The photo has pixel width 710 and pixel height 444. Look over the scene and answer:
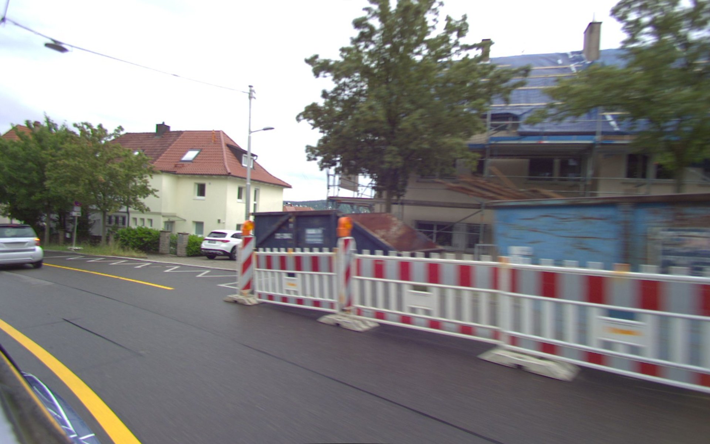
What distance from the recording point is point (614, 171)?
491 inches

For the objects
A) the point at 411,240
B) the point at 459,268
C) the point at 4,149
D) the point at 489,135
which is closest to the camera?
the point at 459,268

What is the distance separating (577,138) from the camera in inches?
436

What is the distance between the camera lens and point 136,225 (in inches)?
1059

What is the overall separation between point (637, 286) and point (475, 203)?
1053cm

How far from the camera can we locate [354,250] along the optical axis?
5.49 meters

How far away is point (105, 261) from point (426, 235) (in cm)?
1430

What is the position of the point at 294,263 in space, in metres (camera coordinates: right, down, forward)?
(-0.93, 0.70, 6.19)

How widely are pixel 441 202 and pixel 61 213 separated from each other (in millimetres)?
27167

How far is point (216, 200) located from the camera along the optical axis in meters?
26.1

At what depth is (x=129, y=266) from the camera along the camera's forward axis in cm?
1360

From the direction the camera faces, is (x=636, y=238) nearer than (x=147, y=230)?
Yes

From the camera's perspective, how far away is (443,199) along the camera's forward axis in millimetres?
15386

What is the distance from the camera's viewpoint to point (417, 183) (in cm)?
1570

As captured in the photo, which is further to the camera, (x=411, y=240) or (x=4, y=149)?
(x=4, y=149)

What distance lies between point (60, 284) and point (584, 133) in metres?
16.2

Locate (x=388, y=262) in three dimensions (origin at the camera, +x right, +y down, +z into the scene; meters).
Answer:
(0.52, 0.54, 4.91)

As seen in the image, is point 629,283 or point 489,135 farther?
point 489,135

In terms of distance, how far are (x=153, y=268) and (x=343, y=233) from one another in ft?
32.6

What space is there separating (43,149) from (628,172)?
94.9 ft

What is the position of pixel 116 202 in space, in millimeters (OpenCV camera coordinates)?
(-12581, -956, 19908)

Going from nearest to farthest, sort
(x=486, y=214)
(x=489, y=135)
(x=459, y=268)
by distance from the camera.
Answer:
(x=459, y=268), (x=489, y=135), (x=486, y=214)

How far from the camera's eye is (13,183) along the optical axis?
21900mm
